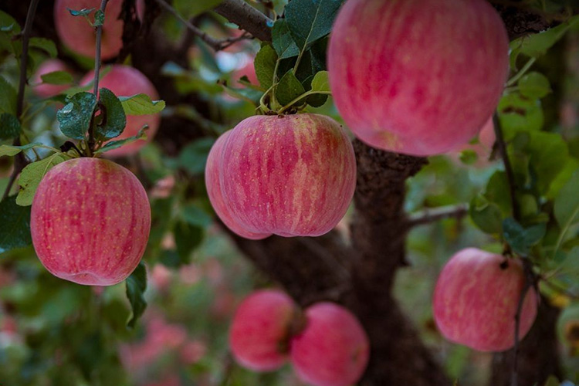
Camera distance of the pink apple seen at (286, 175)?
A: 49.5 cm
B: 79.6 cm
A

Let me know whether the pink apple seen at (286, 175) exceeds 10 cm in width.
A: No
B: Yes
A

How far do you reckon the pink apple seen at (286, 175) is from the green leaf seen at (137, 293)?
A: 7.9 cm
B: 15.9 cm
B

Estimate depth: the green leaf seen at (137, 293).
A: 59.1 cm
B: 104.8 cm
A

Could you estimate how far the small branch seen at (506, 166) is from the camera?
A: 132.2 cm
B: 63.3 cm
B

